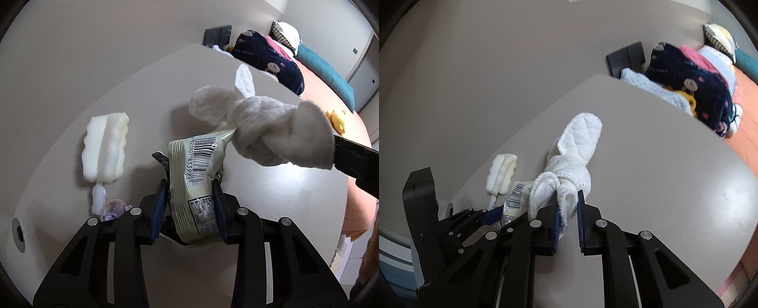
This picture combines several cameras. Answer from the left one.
The camera is separated from pixel x=259, y=76 by 26.4cm.
How much farther pixel x=285, y=79 is than pixel x=157, y=106 from the camera: 16.2cm.
When the tabletop @ x=272, y=201 and pixel x=184, y=105 are compared by distance to the camera, the closer is the tabletop @ x=272, y=201.
The distance between the camera and pixel x=174, y=169 comes out to 10.2cm.
